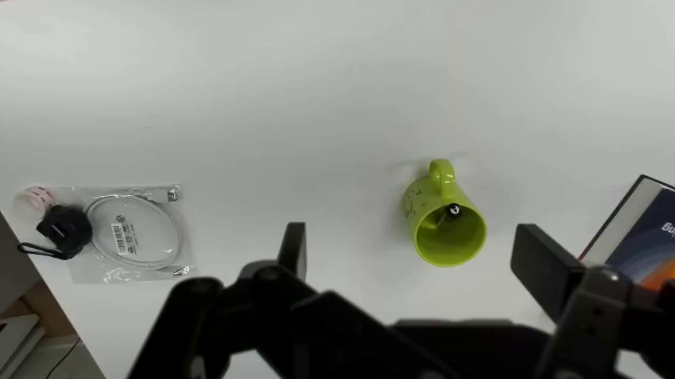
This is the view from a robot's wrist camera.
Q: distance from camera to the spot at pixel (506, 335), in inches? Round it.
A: 4
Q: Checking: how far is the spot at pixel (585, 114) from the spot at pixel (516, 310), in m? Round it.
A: 0.32
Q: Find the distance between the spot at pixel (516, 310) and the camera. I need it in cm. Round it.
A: 62
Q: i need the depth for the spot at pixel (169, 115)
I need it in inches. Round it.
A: 19
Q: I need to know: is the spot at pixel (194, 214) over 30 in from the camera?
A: no
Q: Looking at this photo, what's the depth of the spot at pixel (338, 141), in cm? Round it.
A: 50
